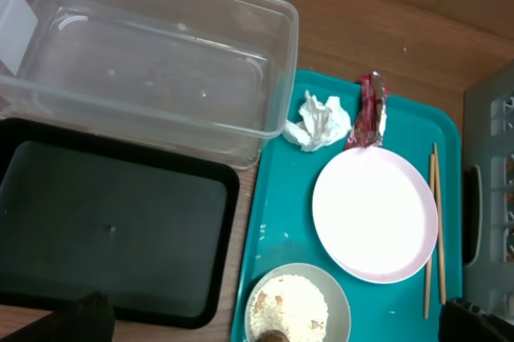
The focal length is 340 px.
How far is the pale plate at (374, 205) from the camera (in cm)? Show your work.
Real size ≈ 18.6 cm
Edges: (375, 147), (375, 282)
Size in the image = 282 − 147 = 135 px
Distance = focal length × real size / size in the image = 340 × 18.6 / 135 = 46.8 cm
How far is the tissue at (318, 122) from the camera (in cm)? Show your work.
Real size ≈ 7.3 cm
Edges: (299, 110), (342, 138)
Size in the image = √((342 − 299)² + (138 − 110)²) = 51 px
Distance = focal length × real size / size in the image = 340 × 7.3 / 51 = 48.7 cm
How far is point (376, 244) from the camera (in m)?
0.463
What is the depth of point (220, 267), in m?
0.403
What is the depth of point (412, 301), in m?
0.455
